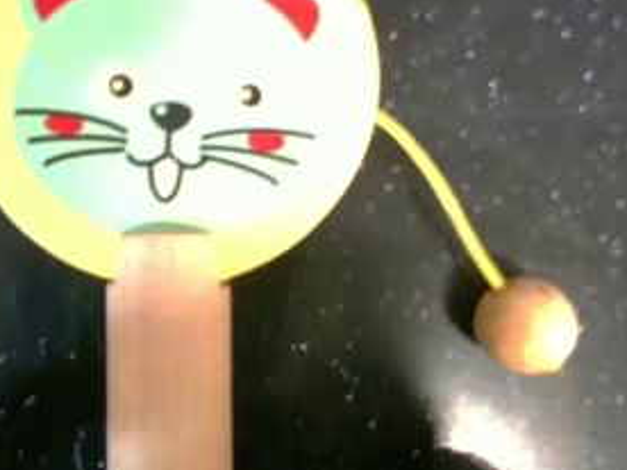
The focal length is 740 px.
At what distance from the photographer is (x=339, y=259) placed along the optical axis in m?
0.102

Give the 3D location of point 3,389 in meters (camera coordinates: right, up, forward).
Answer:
(-0.043, -0.021, 0.097)

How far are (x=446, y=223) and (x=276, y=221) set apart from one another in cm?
2.4

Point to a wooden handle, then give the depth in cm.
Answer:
[169, 462], 8.8 cm

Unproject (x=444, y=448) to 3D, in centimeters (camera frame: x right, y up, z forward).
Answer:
(1.7, -2.9, 10.6)

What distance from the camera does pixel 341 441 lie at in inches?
4.11

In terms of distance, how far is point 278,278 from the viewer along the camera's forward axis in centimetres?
10.1

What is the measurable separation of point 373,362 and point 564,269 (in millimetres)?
29

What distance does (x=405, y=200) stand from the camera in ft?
0.338

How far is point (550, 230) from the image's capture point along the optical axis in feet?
0.349

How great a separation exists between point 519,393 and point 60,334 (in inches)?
2.50

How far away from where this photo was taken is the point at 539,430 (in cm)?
10.8

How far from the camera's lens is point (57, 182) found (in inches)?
3.54

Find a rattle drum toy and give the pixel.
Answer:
(169, 101)

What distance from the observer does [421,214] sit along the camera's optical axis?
4.09 inches
